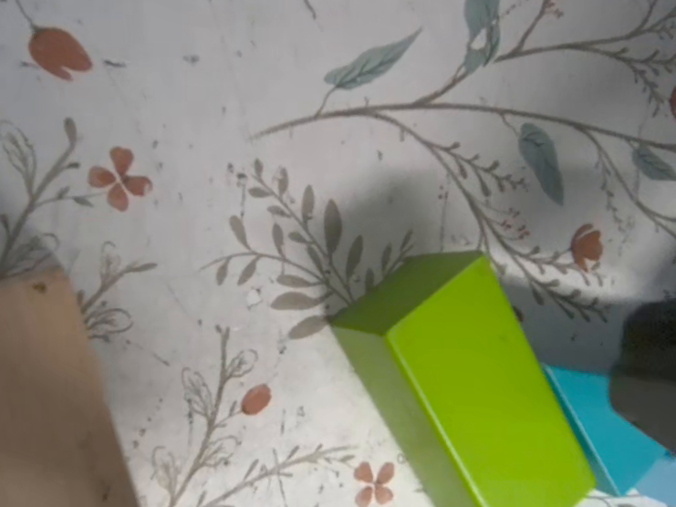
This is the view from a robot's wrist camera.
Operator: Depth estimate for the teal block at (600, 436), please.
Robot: Around 14.3 cm.
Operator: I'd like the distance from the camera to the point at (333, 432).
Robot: Roughly 14.7 cm.
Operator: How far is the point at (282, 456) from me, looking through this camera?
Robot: It's about 14.1 cm away.
